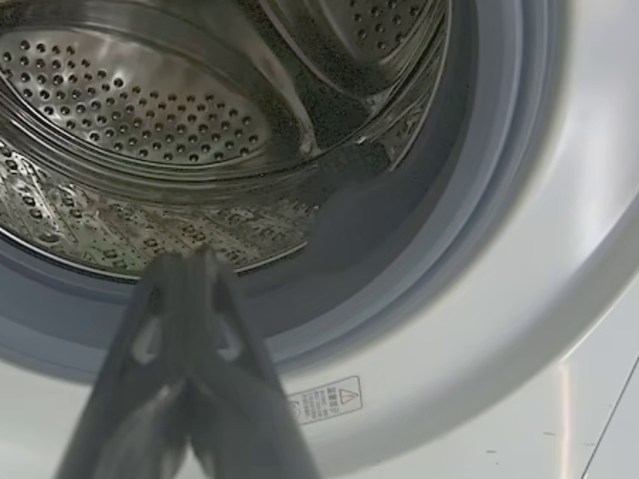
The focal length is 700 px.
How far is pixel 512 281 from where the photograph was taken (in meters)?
0.367

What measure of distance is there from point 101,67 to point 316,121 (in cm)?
22.3

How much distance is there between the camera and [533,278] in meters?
0.366

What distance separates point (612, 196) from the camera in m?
0.343

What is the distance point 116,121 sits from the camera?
0.697 m

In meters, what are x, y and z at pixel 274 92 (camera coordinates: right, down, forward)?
(-0.047, -0.148, 0.705)

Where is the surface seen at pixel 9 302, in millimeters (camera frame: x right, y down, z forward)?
(-171, 35, 364)

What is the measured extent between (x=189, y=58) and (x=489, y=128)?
0.427 m

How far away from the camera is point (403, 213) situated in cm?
36.9

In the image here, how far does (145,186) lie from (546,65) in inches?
19.87

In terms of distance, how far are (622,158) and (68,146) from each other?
0.538 m

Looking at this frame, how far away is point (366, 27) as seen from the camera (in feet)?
2.185

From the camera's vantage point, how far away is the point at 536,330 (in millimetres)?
378

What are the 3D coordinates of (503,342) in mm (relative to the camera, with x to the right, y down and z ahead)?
(94, 54, 385)

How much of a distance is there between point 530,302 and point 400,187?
0.086 m

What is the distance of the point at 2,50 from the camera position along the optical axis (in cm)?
64.1

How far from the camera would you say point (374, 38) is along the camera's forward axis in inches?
26.47

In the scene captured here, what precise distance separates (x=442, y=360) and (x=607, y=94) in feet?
0.514

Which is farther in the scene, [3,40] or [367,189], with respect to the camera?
[3,40]
